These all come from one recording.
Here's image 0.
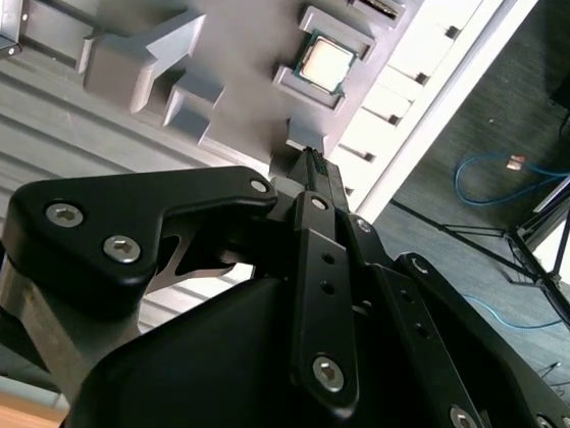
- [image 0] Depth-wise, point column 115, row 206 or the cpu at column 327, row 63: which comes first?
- point column 115, row 206
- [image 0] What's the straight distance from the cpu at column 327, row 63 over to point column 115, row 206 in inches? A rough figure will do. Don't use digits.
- ten inches
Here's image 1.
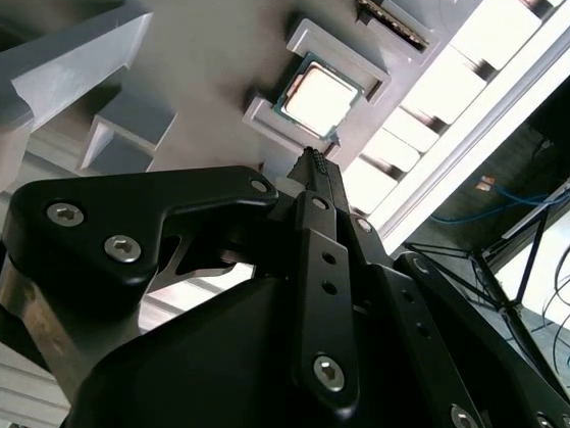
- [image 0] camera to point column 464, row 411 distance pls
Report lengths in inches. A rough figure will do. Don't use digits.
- three inches
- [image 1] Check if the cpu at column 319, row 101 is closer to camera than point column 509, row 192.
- yes
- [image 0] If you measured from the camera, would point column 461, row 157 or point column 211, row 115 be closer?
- point column 211, row 115
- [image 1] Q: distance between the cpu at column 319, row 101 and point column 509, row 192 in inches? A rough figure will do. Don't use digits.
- fifty inches
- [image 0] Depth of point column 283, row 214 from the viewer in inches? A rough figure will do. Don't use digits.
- five inches
